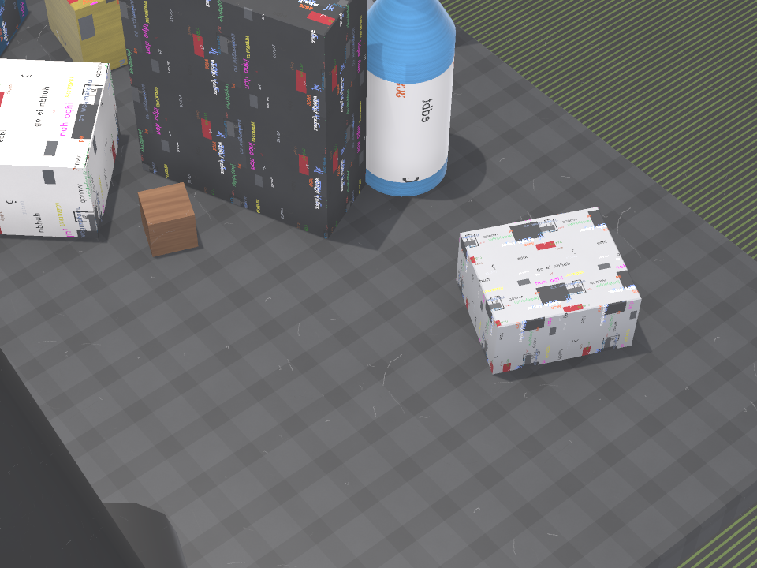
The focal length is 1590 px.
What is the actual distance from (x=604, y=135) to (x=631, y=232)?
1162 mm

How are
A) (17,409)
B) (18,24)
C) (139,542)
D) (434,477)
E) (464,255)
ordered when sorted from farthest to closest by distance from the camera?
(18,24)
(464,255)
(434,477)
(139,542)
(17,409)

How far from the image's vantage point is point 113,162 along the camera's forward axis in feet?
3.884

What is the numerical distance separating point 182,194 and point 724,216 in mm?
1232

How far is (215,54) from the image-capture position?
1.053 m

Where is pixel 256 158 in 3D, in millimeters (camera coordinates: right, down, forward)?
(-85, -87, 1112)

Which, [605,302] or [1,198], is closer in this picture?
[605,302]

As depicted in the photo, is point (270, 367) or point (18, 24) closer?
point (270, 367)

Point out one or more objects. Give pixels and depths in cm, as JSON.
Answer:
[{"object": "box", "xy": [546, 289], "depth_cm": 104.6}]

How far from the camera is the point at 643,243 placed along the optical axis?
1.142 meters

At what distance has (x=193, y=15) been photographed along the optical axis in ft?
3.399

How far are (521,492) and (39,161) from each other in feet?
1.295

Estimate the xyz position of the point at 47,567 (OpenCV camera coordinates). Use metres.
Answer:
(-0.136, 0.116, 0.655)

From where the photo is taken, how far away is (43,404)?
3.426ft

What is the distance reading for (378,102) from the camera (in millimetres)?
1105

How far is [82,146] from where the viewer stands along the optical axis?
109.5cm

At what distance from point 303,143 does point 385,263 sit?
109 millimetres

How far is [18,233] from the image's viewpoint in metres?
1.137
